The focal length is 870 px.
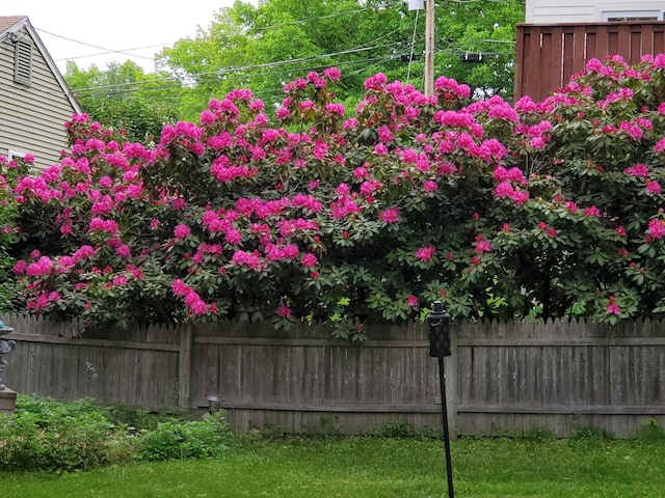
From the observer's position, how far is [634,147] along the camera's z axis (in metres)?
9.58

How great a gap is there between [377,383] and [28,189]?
5.51 m

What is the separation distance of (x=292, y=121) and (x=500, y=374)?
3.91 metres

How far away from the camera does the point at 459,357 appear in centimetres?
991

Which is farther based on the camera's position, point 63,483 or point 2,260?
point 2,260

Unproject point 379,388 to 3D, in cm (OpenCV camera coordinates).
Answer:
(55, 161, 1008)

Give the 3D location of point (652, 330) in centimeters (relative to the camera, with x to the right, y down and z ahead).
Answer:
(348, 89, 952)

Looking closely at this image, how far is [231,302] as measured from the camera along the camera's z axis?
10281 millimetres

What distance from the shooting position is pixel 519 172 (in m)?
9.48

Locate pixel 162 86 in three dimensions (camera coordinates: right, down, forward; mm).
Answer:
(-9465, -9060, 48656)

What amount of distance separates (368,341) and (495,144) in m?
2.67

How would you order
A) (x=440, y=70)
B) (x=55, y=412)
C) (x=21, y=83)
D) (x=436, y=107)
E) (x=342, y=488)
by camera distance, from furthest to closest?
(x=440, y=70), (x=21, y=83), (x=436, y=107), (x=55, y=412), (x=342, y=488)

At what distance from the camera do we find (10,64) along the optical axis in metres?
20.2

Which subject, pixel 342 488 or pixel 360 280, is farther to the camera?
pixel 360 280

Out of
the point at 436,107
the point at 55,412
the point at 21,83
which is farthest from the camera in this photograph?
the point at 21,83

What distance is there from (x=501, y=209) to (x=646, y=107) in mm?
2116

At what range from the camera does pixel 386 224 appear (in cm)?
938

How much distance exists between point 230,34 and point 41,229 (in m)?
36.5

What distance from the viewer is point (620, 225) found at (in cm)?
959

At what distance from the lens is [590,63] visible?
33.0 ft

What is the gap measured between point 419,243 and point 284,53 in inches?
923

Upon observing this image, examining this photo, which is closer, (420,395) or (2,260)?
(420,395)

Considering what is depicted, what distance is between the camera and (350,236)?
947 centimetres
